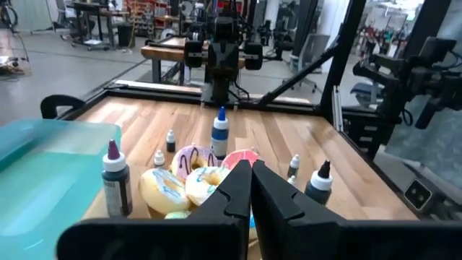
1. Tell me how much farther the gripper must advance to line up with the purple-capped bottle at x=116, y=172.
Approximately 184 millimetres
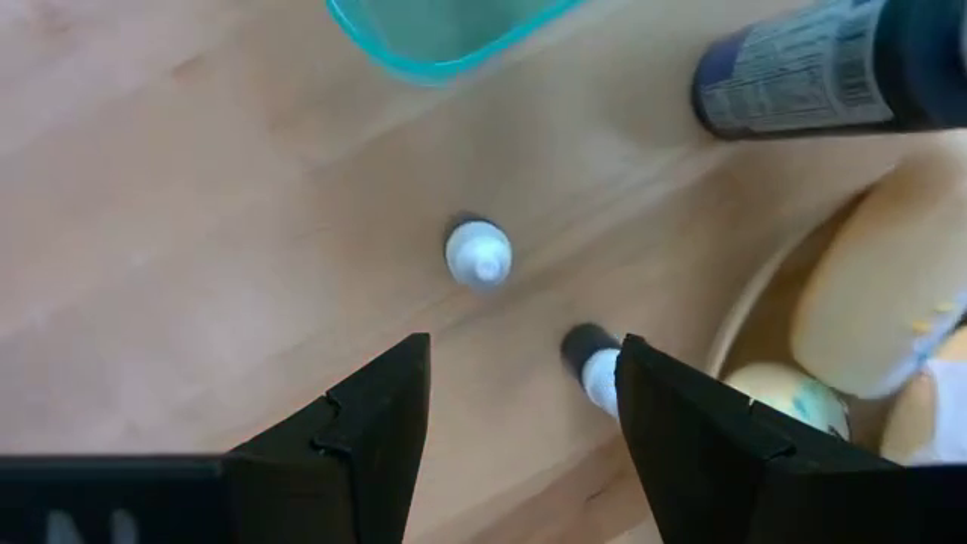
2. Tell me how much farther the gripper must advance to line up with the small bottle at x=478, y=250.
Approximately 19 millimetres
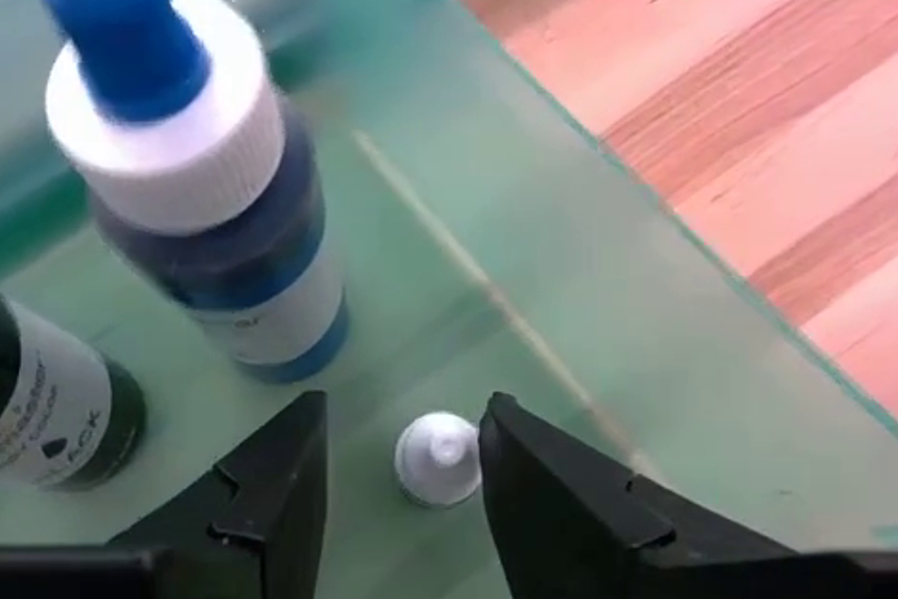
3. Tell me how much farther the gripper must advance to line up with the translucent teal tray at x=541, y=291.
Approximately 60 millimetres
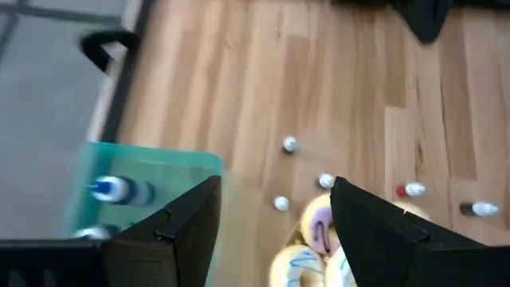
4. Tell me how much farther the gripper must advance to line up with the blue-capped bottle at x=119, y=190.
Approximately 154 millimetres
